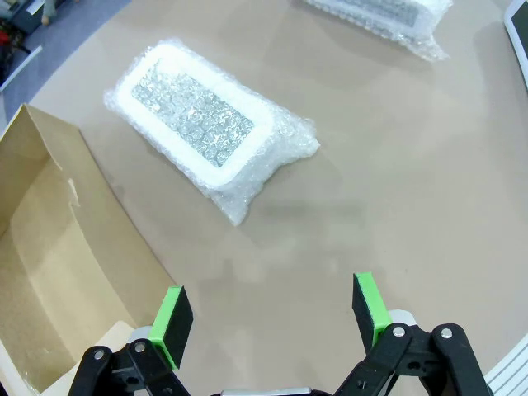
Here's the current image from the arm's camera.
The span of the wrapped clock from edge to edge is 0.077 m.
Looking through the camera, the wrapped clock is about 0.211 m away.
